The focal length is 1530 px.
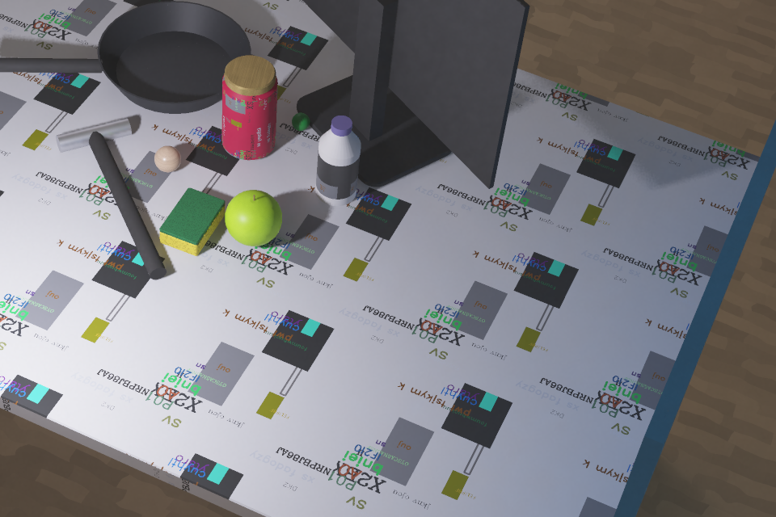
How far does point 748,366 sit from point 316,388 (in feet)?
4.802

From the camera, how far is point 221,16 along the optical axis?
2.474 metres

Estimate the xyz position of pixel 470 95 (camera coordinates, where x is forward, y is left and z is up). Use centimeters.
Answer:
(211.8, -11.4, 22.6)

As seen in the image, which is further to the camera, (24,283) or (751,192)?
(24,283)

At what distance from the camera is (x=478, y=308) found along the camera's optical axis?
2179 millimetres

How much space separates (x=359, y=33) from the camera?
2.249m

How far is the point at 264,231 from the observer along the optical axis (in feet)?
7.127

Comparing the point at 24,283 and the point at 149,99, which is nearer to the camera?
the point at 24,283

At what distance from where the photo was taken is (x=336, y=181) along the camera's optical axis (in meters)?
2.242

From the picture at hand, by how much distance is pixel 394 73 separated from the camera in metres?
2.267

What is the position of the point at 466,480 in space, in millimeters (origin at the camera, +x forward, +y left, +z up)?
(1990, -103, -289)

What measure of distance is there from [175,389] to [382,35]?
1.937 feet

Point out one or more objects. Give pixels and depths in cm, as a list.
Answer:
- pan (158, 56): 245.6 cm
- ball (301, 121): 235.8 cm

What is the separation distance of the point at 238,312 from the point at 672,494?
4.056 ft

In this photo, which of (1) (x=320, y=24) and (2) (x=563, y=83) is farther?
(2) (x=563, y=83)

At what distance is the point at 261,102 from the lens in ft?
7.332

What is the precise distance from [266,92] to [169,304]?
346 millimetres

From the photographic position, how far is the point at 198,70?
8.011 feet
